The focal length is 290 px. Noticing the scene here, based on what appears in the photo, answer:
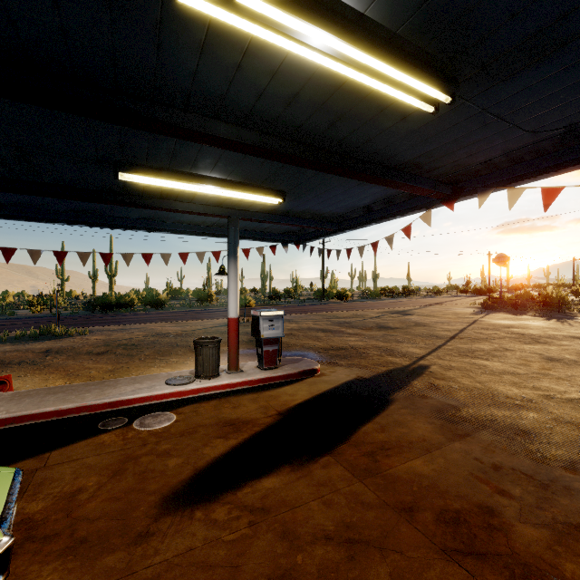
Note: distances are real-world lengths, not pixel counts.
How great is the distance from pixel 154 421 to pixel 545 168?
7.41 metres

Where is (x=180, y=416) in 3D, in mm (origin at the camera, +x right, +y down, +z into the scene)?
(-1964, 2273, 5215)

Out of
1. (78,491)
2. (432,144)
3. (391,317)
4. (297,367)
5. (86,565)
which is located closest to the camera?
(86,565)

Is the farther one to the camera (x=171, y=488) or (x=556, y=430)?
(x=556, y=430)

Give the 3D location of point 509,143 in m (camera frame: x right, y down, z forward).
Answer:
(3.05, -2.03, 4.03)

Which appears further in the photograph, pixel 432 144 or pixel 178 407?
pixel 178 407

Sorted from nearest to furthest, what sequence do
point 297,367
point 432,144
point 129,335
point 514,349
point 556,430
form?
point 432,144, point 556,430, point 297,367, point 514,349, point 129,335

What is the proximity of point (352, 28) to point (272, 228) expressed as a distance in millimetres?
7536

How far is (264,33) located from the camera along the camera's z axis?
207cm

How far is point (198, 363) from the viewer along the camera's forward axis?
22.0 ft

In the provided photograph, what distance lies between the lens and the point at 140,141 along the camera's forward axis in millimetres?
3977

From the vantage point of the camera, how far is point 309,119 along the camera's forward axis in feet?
11.3

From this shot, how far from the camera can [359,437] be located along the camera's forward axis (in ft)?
14.7

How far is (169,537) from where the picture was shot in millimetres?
2660

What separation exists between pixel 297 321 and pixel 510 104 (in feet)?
47.2

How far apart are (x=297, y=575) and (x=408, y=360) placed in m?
7.76

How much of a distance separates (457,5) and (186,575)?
4.76 metres

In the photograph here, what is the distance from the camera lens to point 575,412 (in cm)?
539

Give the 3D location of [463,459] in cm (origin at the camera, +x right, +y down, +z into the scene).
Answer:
(232, 228, 388)

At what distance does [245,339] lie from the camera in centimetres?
1209

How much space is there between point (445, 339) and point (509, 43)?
1173 centimetres

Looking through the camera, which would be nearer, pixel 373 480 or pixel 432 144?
pixel 373 480

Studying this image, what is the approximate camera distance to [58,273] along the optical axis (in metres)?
48.4
